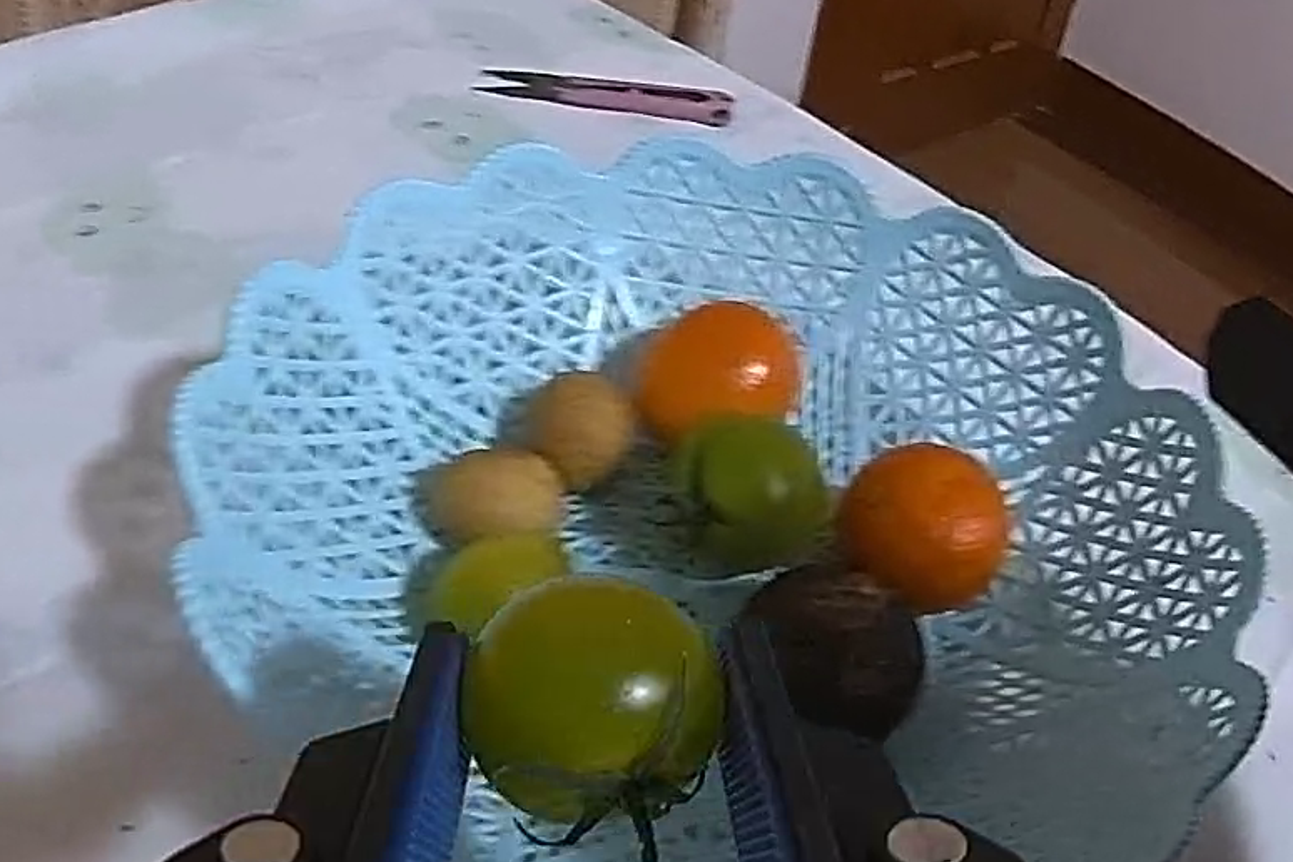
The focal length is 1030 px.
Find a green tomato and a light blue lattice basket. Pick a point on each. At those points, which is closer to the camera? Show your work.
Green tomato: at (588, 684), depth ≈ 10.5 cm
Light blue lattice basket: at (1090, 699), depth ≈ 18.4 cm
Compare the depths: 10.5 < 18.4
Answer: green tomato
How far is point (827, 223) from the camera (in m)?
0.270
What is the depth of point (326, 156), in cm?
35.4
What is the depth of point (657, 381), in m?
0.242
